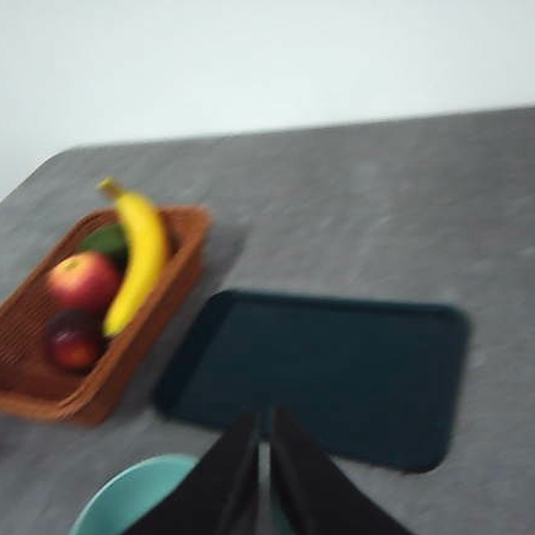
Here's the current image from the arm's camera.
Which way should I jog the tool to line it up with the dark maroon plum at (75,341), left or right? -> left
What's the horizontal offset of the dark tray at (330,367) from the tool tip in this view? -> 6.1 centimeters to the right
Could you estimate how far the dark tray at (330,367) is from the camera? -> 48.4 centimeters
